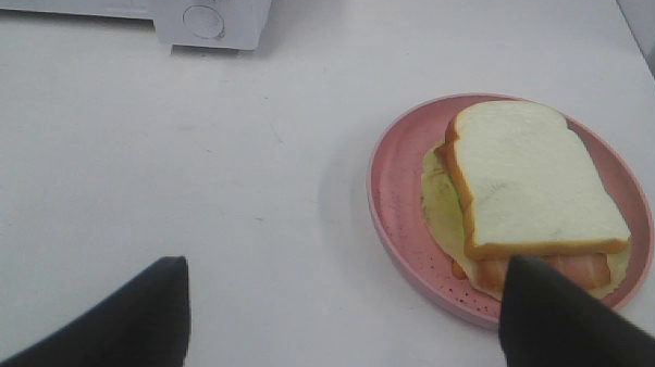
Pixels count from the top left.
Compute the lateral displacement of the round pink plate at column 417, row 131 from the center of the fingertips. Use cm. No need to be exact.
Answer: 7cm right
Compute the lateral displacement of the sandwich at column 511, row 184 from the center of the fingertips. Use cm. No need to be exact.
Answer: 12cm right
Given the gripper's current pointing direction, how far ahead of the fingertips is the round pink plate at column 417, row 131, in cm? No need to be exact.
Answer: 33cm
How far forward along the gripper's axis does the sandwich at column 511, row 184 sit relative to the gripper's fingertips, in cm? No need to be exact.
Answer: 25cm
